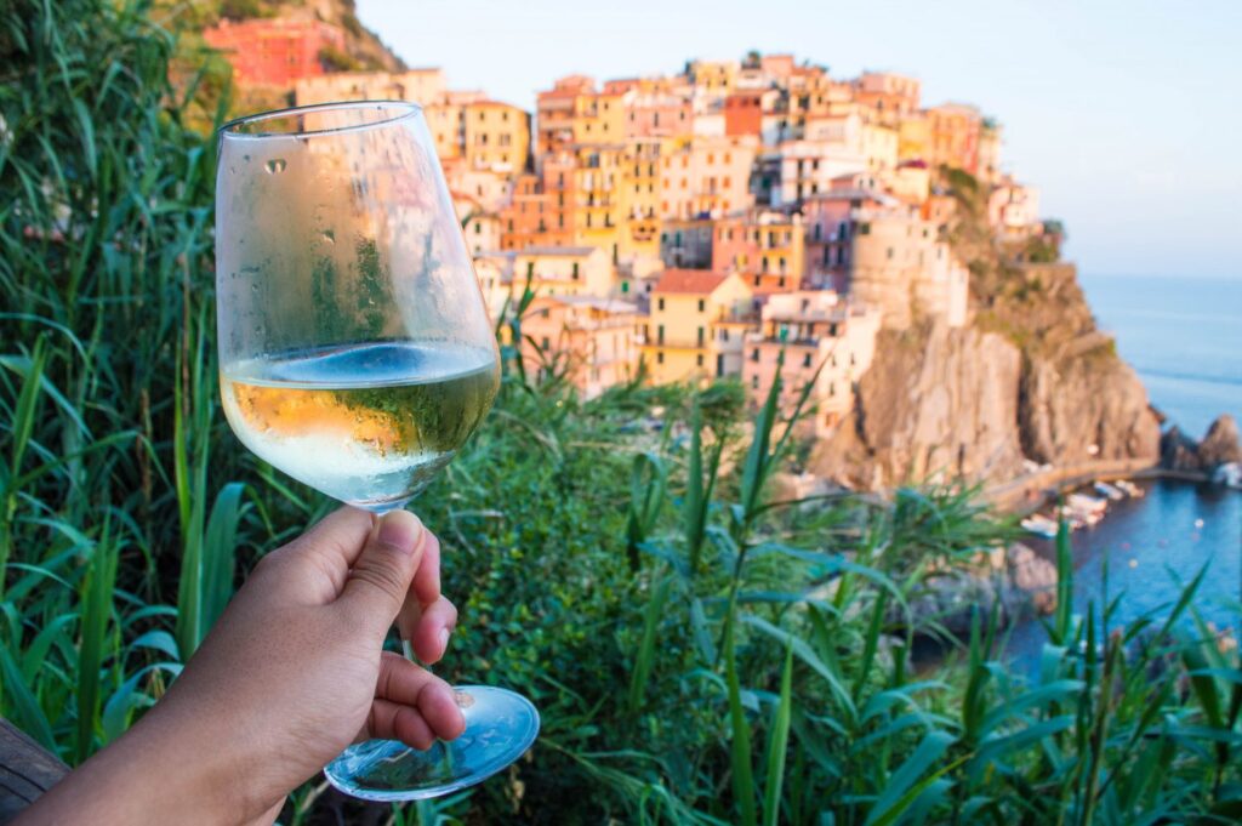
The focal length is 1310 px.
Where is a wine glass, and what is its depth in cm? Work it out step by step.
Pixel: (355, 355)
Edges: (306, 107), (445, 792)
Apparent size = sqrt((445 - 306)^2 + (792 - 107)^2) = 699 px
Physical size: about 20.3 cm
Depth = focal length * physical size / apparent size = 1310 * 20.3 / 699 = 38.0 cm
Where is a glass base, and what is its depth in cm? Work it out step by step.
Pixel: (443, 761)
Edges: (339, 787), (536, 716)
Apparent size = sqrt((536 - 339)^2 + (787 - 716)^2) = 209 px
Physical size: about 7.2 cm
Depth = focal length * physical size / apparent size = 1310 * 7.2 / 209 = 45.1 cm
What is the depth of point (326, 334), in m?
0.38
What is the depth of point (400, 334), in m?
0.38
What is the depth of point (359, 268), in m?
0.38
